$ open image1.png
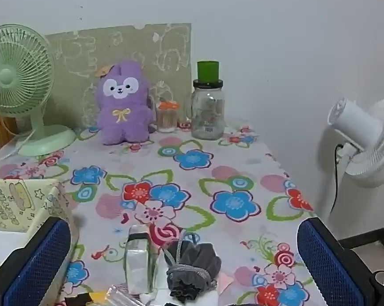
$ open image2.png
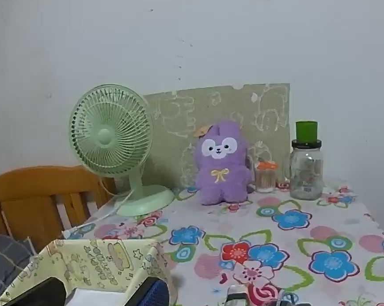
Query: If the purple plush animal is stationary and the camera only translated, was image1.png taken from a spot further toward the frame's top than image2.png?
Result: no
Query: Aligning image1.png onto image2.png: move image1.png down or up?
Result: down
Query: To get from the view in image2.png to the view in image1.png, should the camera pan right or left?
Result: right
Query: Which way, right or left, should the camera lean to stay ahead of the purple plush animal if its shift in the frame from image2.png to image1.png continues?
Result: left
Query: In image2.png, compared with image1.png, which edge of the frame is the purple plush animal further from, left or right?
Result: left
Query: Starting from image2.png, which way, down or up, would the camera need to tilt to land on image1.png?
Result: down
